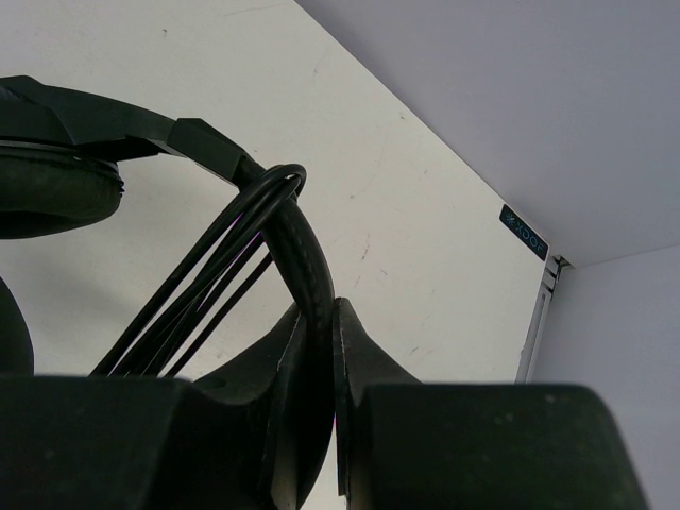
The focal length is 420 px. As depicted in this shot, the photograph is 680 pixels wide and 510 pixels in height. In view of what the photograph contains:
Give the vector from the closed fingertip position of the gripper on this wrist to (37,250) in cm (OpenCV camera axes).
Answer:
(-24.0, -2.6, 18.5)

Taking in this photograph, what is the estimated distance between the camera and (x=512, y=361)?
56.5cm

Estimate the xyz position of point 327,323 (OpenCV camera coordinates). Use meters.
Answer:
(-0.004, 0.018, 0.120)

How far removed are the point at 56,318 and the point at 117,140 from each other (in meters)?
0.27

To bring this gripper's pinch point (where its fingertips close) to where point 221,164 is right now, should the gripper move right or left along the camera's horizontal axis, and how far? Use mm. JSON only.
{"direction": "left", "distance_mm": 29}

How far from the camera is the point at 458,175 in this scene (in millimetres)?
597

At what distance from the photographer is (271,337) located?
0.370 ft

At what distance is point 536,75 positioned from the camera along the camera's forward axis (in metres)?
0.48

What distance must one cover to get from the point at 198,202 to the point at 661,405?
0.55m

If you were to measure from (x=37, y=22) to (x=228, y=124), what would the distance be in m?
0.18

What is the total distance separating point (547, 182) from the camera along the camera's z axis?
58.3 cm

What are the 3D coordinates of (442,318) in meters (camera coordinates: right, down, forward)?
(0.128, 0.071, 0.522)

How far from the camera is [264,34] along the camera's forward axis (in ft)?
1.61

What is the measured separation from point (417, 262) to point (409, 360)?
12.1cm

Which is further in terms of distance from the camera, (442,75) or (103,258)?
(442,75)

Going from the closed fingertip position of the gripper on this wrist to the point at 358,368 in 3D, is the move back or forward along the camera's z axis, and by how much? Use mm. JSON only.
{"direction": "back", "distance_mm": 59}

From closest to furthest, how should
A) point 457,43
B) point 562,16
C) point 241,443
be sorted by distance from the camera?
point 241,443
point 562,16
point 457,43

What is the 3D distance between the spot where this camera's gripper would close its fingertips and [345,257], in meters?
0.33

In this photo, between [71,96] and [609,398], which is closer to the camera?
[71,96]

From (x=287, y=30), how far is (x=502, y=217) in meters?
0.40

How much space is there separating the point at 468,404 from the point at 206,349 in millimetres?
377

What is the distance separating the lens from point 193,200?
406 mm

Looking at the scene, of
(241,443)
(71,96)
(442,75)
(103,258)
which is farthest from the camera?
(442,75)

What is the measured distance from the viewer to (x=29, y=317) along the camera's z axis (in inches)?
12.67

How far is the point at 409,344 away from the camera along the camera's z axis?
0.49m

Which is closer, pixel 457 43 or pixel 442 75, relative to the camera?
pixel 457 43

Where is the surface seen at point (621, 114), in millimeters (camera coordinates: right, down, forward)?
(320, -168, 469)
